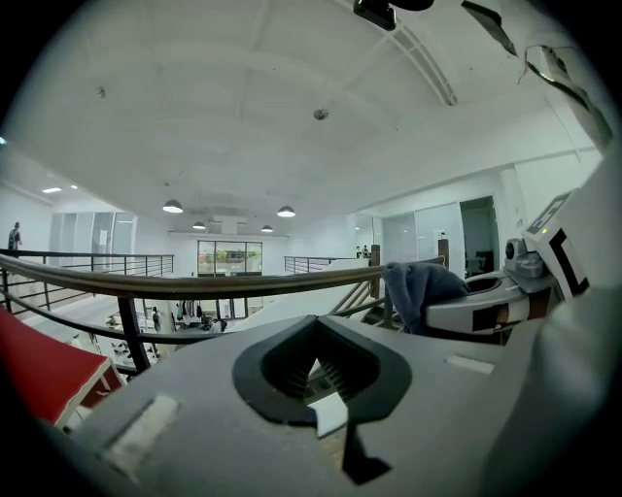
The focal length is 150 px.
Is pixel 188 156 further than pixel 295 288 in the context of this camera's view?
Yes

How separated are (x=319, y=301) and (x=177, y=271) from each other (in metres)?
7.67

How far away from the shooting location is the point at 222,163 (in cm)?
326.2

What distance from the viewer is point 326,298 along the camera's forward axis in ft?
7.73

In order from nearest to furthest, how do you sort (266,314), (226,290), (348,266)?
(226,290) → (266,314) → (348,266)

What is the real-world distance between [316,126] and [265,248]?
21.967ft

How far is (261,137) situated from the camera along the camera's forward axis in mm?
2693

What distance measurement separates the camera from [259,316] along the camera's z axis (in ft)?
6.09

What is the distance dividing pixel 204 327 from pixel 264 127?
8.53m

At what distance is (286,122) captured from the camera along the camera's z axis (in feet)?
7.80

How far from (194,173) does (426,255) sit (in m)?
6.83

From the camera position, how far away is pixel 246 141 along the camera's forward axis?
271.8cm

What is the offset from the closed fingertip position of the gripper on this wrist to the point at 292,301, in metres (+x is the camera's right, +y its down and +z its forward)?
(-0.326, 0.776, 1.988)

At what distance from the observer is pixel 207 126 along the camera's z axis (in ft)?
6.75

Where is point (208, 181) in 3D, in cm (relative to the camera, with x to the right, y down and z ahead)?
(-329.8, -204.1, 384.5)

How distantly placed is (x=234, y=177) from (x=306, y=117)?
9.321 ft

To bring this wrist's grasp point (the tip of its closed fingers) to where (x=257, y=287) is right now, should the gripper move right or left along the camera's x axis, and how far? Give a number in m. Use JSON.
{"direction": "left", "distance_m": 0.221}

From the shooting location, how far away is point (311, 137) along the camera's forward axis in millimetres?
2829

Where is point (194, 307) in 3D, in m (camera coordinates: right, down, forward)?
(-5.867, 3.054, 5.831)

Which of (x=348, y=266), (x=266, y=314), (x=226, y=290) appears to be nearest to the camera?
(x=226, y=290)

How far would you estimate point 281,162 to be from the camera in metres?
3.64

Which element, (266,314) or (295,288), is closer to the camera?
(295,288)

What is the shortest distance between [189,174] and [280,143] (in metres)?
2.91

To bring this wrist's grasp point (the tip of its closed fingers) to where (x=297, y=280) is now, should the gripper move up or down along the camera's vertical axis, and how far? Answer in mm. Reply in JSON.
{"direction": "down", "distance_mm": 91}

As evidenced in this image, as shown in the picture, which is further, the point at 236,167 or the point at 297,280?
the point at 236,167

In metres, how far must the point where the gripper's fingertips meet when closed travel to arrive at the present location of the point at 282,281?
0.49

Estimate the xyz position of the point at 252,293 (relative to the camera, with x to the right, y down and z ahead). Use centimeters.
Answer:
(-23.2, 18.2, 52.2)
